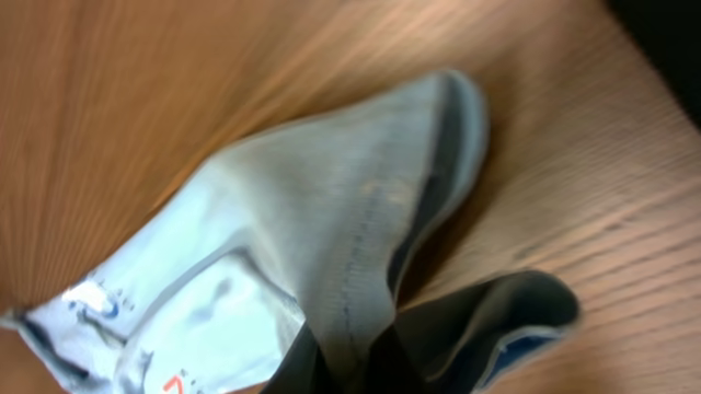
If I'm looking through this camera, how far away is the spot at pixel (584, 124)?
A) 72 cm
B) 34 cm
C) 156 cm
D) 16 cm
D

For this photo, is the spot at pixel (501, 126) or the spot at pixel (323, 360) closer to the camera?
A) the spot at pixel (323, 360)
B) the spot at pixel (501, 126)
A

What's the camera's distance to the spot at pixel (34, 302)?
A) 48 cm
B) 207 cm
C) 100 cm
A

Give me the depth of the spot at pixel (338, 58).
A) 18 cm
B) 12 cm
A

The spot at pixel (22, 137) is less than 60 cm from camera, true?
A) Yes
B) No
A

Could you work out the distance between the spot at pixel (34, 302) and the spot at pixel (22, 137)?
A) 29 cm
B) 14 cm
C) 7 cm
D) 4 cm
A

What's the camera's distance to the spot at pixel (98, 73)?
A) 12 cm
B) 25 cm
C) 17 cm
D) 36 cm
B

